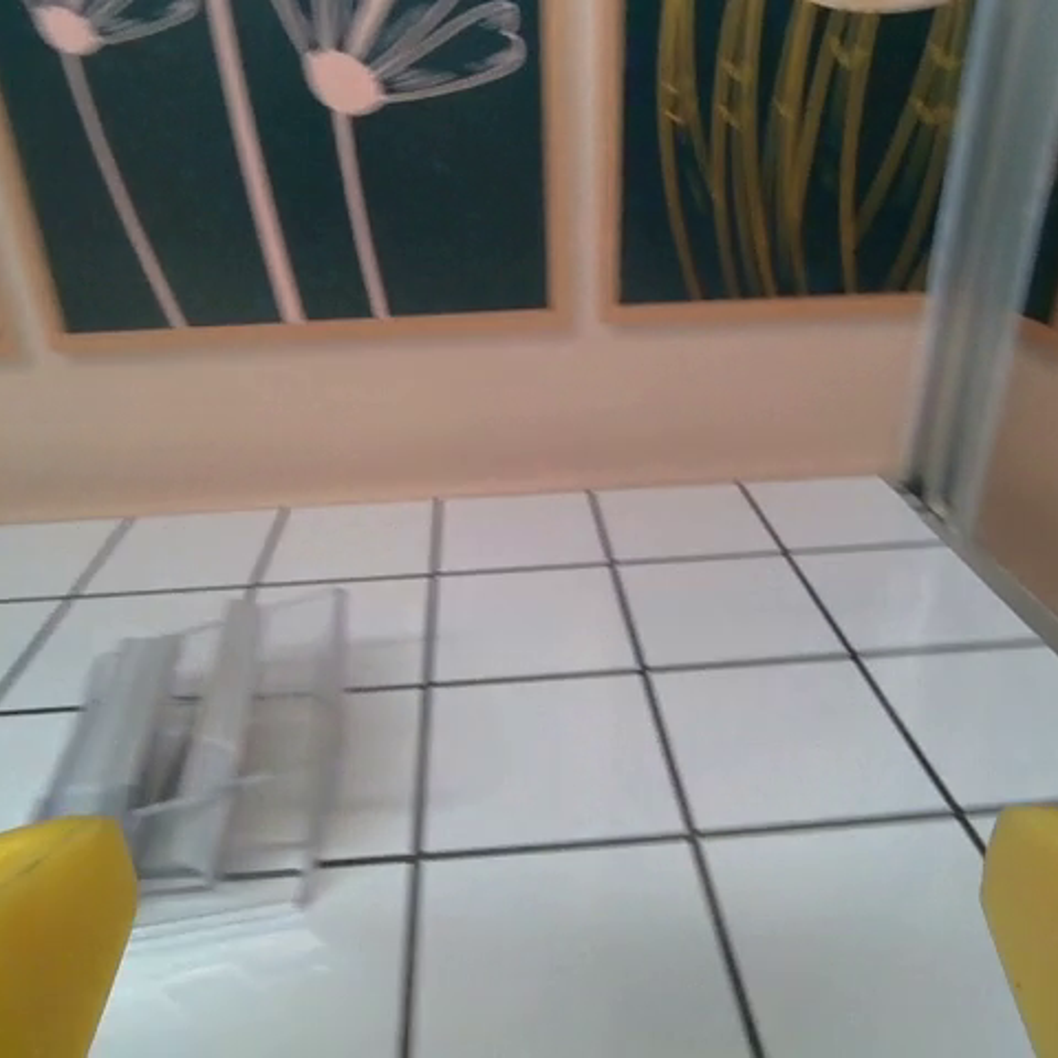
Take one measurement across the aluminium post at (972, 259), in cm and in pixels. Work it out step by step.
Actual size ≈ 6.1 cm
Opposite edges: (933, 250), (1031, 273)
Apparent size = √((1031 − 933)² + (273 − 250)²) = 101 px
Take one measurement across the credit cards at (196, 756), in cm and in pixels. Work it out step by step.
Actual size ≈ 10.8 cm
Opposite edges: (60, 756), (342, 756)
Apparent size = 342 − 60 = 282 px
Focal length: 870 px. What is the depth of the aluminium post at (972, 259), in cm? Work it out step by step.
Depth = focal length × actual size ÷ apparent size = 870 × 6.1 ÷ 101 = 52.5 cm
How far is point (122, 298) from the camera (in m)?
0.536
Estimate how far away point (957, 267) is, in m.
0.558
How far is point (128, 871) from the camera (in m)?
0.094
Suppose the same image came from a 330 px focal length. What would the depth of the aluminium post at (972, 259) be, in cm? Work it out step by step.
Depth = focal length × actual size ÷ apparent size = 330 × 6.1 ÷ 101 = 19.9 cm
